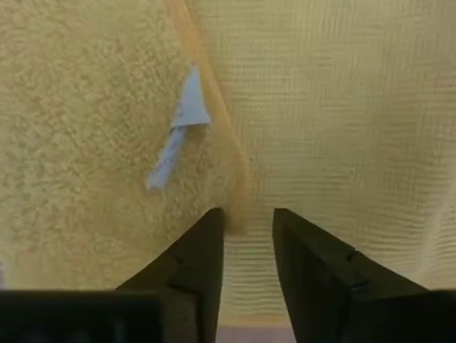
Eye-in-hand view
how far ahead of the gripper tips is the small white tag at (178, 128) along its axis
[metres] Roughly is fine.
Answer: 0.01 metres or so.
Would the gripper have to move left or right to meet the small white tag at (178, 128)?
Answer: The answer is left.
